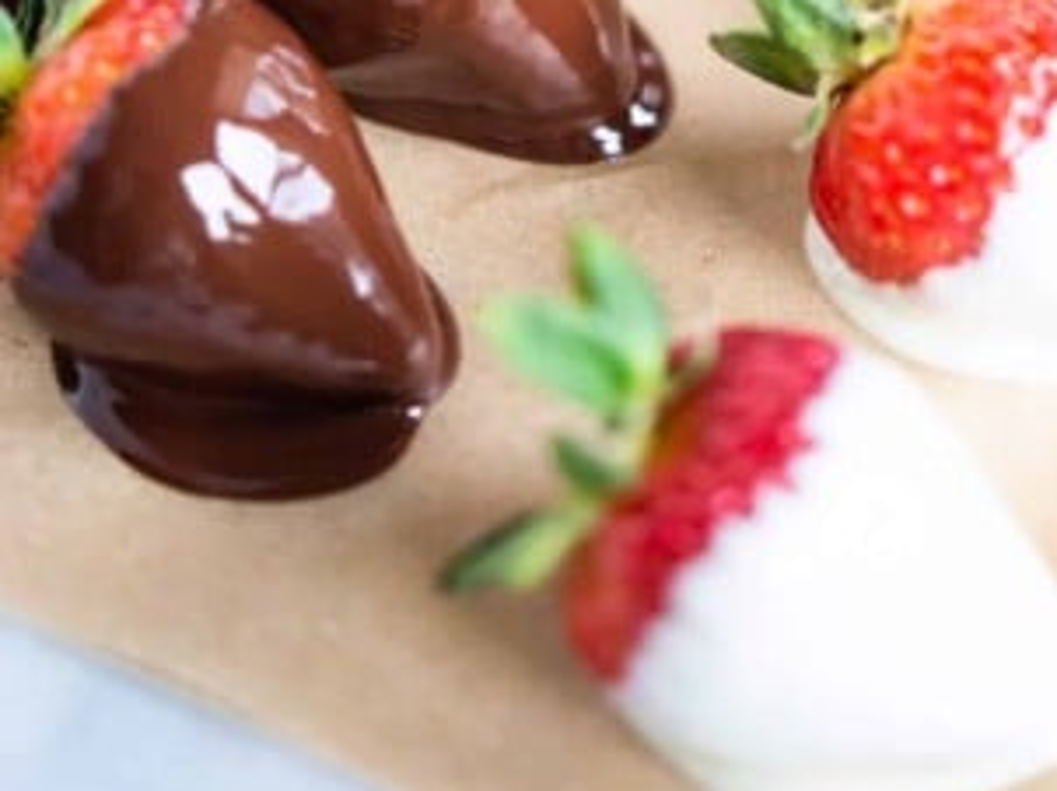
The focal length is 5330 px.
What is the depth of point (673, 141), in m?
0.43
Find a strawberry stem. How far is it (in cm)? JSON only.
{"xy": [593, 376], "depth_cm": 35.8}
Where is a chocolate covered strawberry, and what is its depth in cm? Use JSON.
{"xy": [785, 572], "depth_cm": 36.3}
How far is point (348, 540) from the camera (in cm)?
39.1
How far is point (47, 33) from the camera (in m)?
0.39
